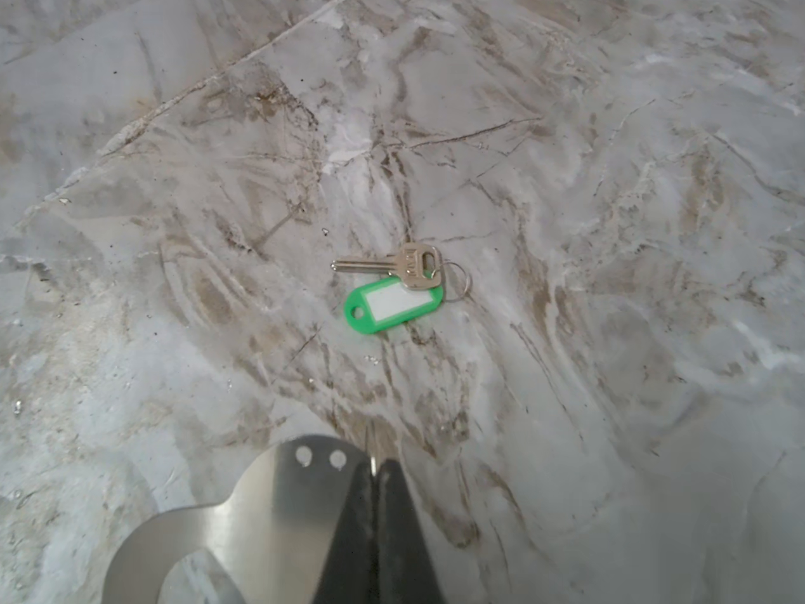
For a two-finger grasp, how wide is the green tag?
(a) 0.010 metres (b) 0.021 metres

b

The green tag — how long is it?
(a) 0.040 metres (b) 0.024 metres (c) 0.064 metres

a

